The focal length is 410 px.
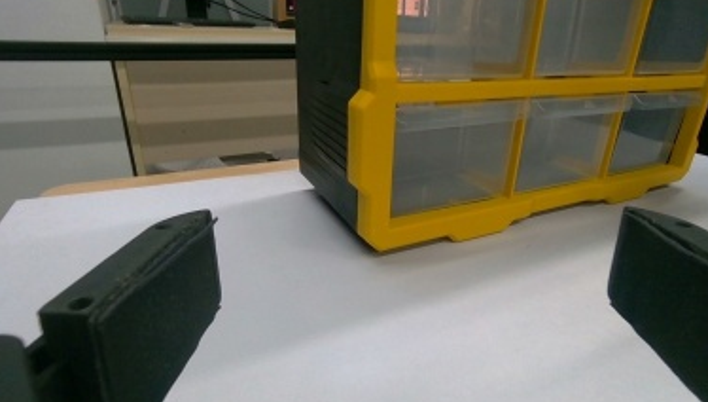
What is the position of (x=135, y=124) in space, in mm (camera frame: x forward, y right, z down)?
(1222, -639, -225)

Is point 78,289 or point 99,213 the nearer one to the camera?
point 78,289

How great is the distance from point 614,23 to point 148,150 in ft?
4.127

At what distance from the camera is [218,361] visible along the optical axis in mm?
203

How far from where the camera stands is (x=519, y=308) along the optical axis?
0.794 ft

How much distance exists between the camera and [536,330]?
0.224 metres

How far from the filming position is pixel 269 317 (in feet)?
0.762

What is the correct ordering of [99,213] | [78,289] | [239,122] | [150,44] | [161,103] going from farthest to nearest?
[239,122] > [161,103] > [150,44] > [99,213] > [78,289]

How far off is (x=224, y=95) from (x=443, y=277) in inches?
46.56

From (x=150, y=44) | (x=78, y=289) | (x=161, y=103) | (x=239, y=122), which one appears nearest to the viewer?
(x=78, y=289)

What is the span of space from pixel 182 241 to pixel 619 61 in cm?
38.4

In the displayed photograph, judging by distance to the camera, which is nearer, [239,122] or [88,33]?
[88,33]

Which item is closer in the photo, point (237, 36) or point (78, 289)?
point (78, 289)

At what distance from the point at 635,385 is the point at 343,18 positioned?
0.850 feet

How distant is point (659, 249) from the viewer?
0.077 meters

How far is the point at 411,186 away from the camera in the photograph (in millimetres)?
293

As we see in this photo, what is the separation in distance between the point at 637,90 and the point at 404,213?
0.242 meters

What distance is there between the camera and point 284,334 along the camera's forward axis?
0.724 ft

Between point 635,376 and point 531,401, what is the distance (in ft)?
0.195

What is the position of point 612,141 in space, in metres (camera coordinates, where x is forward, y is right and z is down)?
(0.366, 0.237, -0.055)

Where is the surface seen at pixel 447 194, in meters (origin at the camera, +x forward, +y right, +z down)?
(0.310, 0.071, -0.005)

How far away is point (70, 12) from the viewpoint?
1.057m

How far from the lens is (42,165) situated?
1.196m
